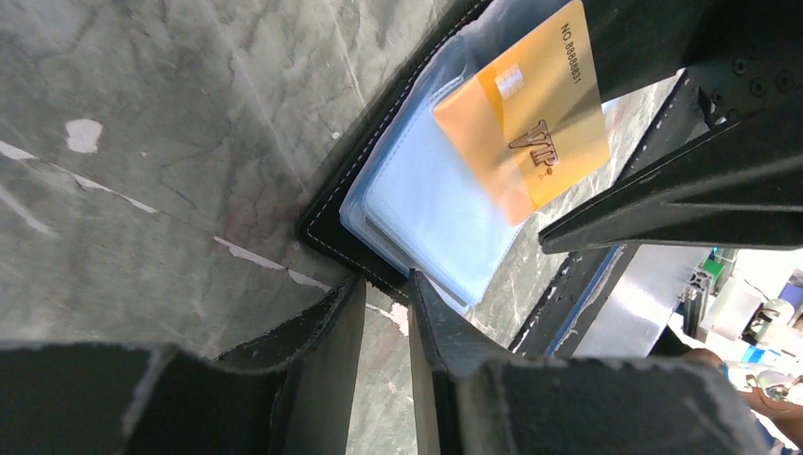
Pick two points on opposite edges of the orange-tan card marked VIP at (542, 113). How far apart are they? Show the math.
Physical span ≈ 5.3 cm
Edges: (469, 166), (595, 77)
Span in pixels = √((595 - 469)² + (166 - 77)²) = 154 px
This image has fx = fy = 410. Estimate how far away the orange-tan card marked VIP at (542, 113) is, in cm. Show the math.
Depth = focal length · physical span / span in pixels = 410 · 5.3 / 154 = 14.1 cm
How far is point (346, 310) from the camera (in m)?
0.11
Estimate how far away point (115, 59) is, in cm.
8.1
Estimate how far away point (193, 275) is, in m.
0.11
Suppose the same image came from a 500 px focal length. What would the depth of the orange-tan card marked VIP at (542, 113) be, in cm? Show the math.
Depth = focal length · physical span / span in pixels = 500 · 5.3 / 154 = 17.2 cm
